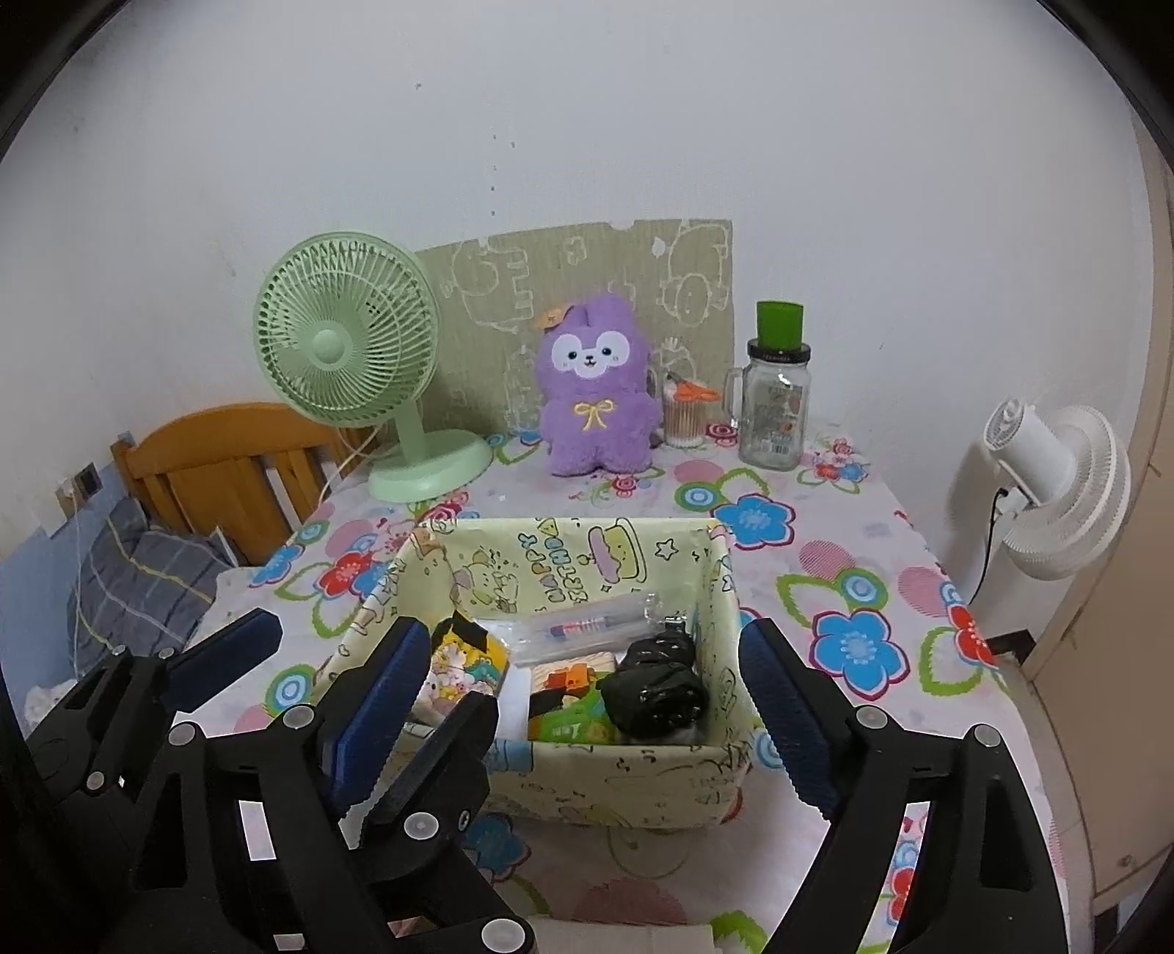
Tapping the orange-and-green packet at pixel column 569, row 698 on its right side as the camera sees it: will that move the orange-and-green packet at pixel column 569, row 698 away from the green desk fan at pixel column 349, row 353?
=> no
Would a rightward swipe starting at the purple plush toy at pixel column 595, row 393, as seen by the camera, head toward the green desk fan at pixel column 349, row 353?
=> no
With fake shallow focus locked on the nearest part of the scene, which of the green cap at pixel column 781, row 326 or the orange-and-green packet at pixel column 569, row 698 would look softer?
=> the green cap
